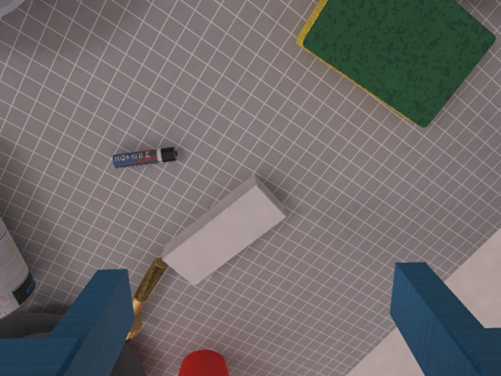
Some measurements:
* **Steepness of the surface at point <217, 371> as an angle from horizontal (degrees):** 81
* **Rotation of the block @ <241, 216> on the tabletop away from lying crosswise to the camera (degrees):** 40
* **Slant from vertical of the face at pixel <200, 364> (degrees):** 10
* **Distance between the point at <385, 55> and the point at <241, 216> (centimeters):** 15
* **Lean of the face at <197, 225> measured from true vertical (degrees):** 1
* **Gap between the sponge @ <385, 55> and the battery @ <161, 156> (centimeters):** 11
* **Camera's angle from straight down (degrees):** 26
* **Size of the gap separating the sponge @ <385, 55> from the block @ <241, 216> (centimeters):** 9
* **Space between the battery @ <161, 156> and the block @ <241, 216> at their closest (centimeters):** 5
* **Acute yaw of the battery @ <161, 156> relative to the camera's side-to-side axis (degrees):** 6
